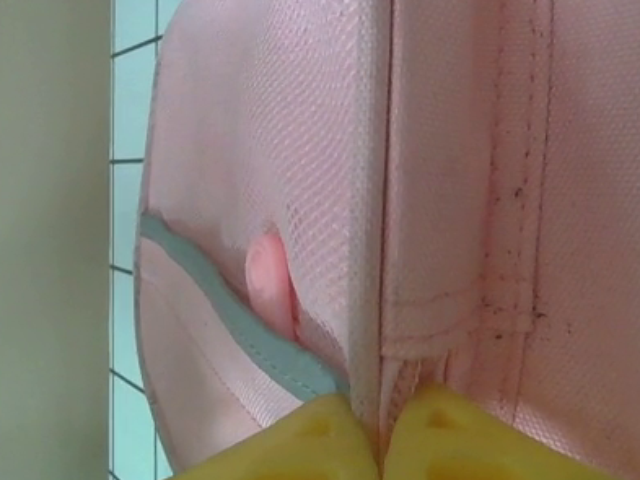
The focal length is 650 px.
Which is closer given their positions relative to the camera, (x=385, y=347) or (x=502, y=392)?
(x=385, y=347)

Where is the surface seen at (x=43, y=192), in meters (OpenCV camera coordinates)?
(-0.278, -0.049, 0.664)

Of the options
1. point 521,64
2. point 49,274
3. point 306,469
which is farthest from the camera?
point 49,274

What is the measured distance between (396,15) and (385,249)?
3.2 cm

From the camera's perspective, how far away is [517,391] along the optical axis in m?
0.112

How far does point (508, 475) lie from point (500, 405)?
0.045 metres

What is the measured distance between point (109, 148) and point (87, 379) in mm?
249

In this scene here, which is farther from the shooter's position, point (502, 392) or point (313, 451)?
point (502, 392)

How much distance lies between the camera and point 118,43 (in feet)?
1.969

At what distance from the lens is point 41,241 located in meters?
0.668

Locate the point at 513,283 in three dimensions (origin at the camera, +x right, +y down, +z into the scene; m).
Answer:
(0.034, 0.008, 0.111)

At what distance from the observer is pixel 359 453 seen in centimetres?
7.4

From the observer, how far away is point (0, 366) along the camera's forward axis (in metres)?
0.661

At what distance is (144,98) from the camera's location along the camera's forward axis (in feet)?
1.822

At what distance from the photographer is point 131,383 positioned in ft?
1.969

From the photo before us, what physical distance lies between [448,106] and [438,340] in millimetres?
34

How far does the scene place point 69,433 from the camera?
700 mm

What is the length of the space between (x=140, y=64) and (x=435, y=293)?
52.2 cm

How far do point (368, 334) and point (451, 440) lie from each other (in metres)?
0.018

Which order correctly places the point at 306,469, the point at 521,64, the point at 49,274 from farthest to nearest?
the point at 49,274, the point at 521,64, the point at 306,469

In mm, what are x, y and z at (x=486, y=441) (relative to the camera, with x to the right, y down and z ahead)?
(19, 23, 75)

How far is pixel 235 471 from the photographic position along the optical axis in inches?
2.83

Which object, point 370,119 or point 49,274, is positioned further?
point 49,274
